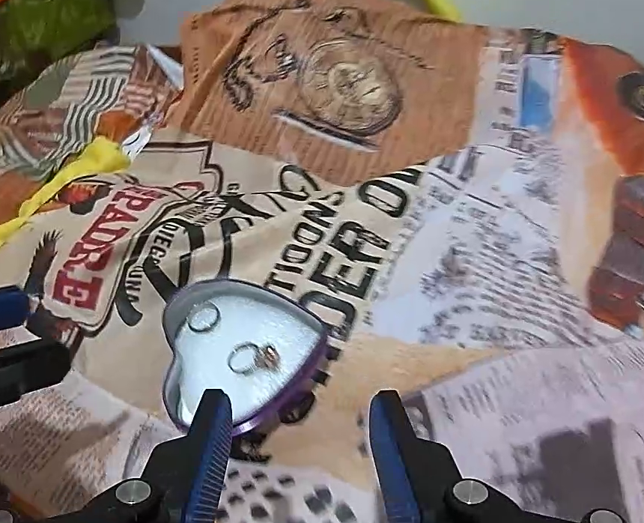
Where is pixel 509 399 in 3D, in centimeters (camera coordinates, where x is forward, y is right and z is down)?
(21.9, 9.8, 7.0)

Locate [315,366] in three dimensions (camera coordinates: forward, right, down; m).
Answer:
(0.255, -0.003, 0.058)

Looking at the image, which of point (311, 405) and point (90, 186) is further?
point (90, 186)

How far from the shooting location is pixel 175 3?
4.558 feet

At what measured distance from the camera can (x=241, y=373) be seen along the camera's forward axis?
0.827 feet

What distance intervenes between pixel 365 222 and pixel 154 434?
8.15 inches

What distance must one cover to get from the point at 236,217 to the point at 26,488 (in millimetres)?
259

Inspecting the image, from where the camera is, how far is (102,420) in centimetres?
25.3

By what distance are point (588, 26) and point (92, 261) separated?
1.337 meters

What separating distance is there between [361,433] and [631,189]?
40.3 centimetres

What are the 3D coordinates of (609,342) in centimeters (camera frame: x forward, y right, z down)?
(26.2, 19.2, 5.1)

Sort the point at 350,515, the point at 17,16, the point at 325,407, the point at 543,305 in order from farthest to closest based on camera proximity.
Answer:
1. the point at 17,16
2. the point at 543,305
3. the point at 325,407
4. the point at 350,515

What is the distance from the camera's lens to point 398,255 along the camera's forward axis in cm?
32.8

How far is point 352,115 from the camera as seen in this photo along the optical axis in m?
0.517

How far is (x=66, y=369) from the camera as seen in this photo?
14.1cm

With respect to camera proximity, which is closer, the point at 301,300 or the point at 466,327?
the point at 466,327

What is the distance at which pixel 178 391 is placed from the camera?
0.243 metres

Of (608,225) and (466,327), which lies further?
(608,225)

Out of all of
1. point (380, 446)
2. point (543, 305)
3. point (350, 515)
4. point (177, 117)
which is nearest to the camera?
point (380, 446)

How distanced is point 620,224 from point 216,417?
40.9cm

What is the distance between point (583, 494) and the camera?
7.54 inches

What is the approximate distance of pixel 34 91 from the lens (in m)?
0.912

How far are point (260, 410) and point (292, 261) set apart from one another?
0.399ft
